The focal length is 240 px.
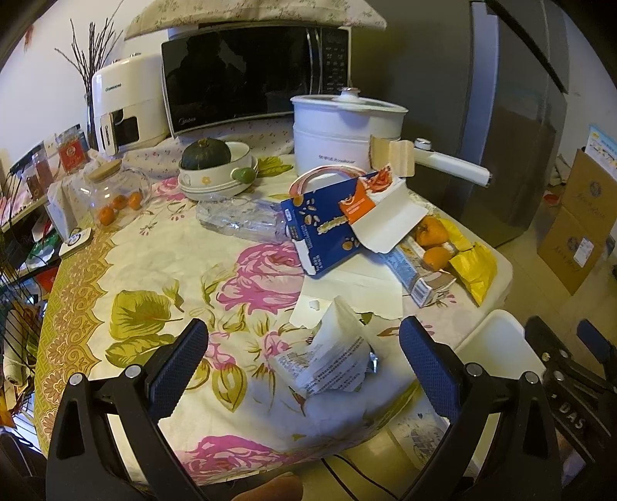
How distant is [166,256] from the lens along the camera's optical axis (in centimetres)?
32.3

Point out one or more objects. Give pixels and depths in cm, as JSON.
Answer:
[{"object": "bench", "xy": [154, 270], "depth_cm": 30.0}]

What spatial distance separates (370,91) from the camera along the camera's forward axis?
65.5cm

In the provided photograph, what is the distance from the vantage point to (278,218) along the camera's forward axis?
1.043 feet

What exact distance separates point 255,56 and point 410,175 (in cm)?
42.6

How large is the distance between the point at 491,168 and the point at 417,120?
240mm

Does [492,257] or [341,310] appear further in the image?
[492,257]

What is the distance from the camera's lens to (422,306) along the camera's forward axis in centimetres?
24.9

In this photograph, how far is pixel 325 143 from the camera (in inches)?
15.05

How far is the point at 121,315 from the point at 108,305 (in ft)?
0.127

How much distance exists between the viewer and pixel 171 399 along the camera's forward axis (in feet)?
0.216

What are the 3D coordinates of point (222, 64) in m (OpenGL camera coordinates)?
(-0.180, 0.424, -0.379)

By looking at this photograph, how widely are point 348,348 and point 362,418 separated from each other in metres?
0.068

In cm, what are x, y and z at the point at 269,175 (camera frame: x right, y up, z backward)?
(-7.7, 18.2, -51.9)

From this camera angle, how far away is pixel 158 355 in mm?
74

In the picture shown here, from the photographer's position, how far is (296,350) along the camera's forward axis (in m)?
0.217

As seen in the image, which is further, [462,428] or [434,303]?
[434,303]

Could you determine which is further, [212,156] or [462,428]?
[212,156]
